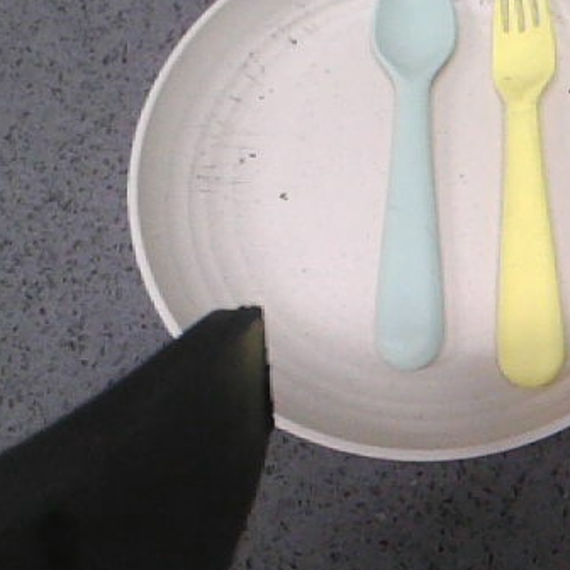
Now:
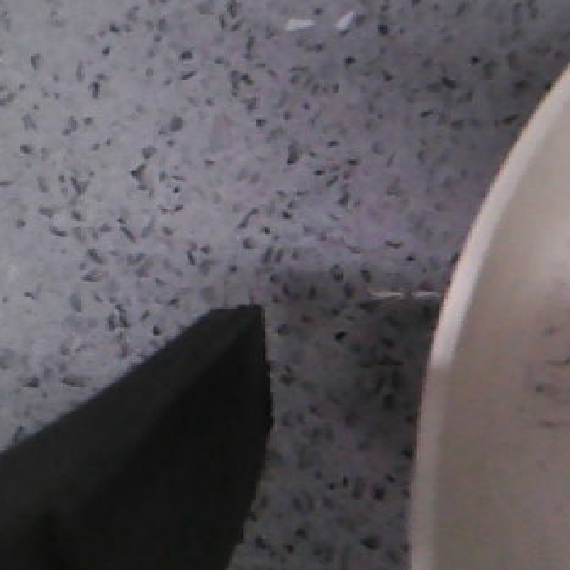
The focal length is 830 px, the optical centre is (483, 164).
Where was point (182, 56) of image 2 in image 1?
[26, 76]
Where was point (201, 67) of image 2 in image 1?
[35, 79]
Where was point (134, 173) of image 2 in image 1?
[4, 126]
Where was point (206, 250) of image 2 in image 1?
[39, 151]
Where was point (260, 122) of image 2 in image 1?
[64, 97]
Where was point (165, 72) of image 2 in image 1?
[18, 83]
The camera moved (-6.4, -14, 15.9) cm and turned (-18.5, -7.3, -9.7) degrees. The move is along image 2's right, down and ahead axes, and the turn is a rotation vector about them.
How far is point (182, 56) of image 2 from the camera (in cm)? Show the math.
Match in image 1: (26, 76)
Lens distortion: small
With the camera's turn undone = (26, 76) rotated by (18.5, 7.3, 9.7) degrees = (161, -273)
Parallax in y = -273 - 56 = -329 px
Pixels from centre = -273 - 164 = -437 px
Depth = (focal length * move down - pixels from centre * move ahead) / parallax = (830 * (-14) - (-437) * 15.9) / (-329) = (-11620 - (-6948.3)) / (-329) = -4671.7 / (-329) = 14.2 cm
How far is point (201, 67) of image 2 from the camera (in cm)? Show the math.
Match in image 1: (35, 79)
Lens distortion: small
With the camera's turn undone = (35, 79) rotated by (18.5, 7.3, 9.7) degrees = (170, -268)
Parallax in y = -268 - 67 = -335 px
Pixels from centre = -268 - 164 = -432 px
Depth = (focal length * move down - pixels from centre * move ahead) / parallax = (830 * (-14) - (-432) * 15.9) / (-335) = (-11620 - (-6868.8)) / (-335) = -4751.2 / (-335) = 14.2 cm
